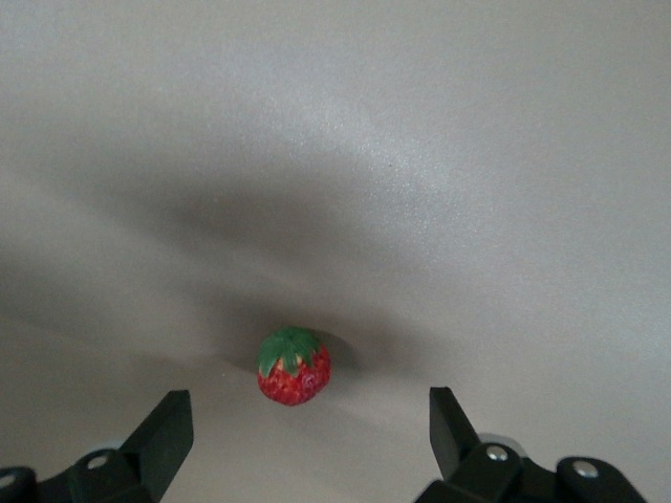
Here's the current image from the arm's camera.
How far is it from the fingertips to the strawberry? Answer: 1.8 centimeters.
